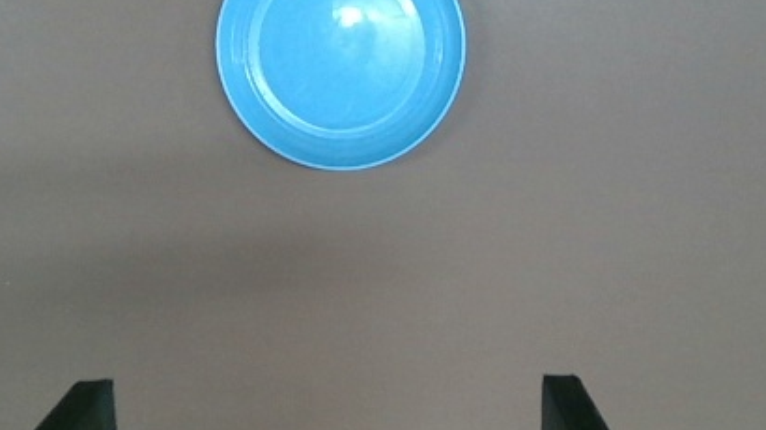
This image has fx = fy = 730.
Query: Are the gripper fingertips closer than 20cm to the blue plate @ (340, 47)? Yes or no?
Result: No
